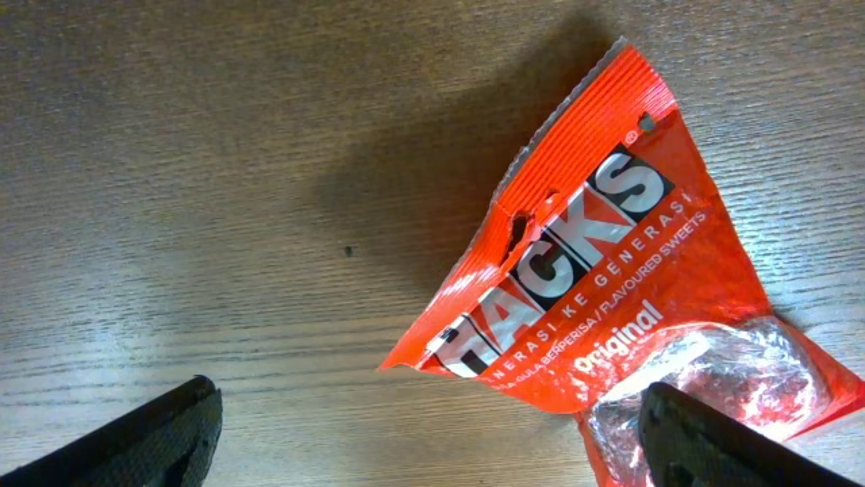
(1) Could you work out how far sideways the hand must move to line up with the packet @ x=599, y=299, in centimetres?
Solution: Right 5.1cm.
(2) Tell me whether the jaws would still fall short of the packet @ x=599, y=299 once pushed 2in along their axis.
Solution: No.
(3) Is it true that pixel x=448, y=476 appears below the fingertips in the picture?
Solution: Yes.
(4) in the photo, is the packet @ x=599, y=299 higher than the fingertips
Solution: Yes.
